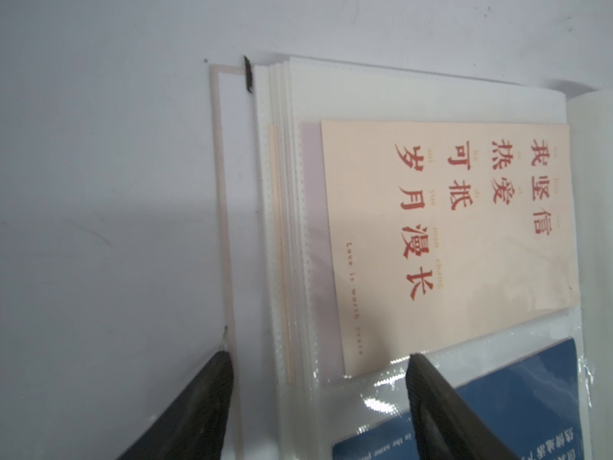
(1) Give me the depth of point (33, 331). (Unit: millimeters)
Solution: 85
(2) Who's farther from the camera here, point (557, 153) or point (74, 386)?
Solution: point (557, 153)
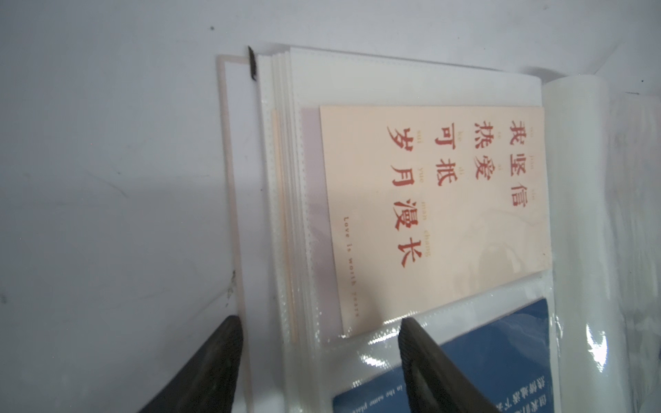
(3) Give me the depth of point (507, 17). (Unit: millimeters)
Solution: 148
(4) Who's farther from the camera here, point (335, 236) or point (564, 389)?
Solution: point (564, 389)
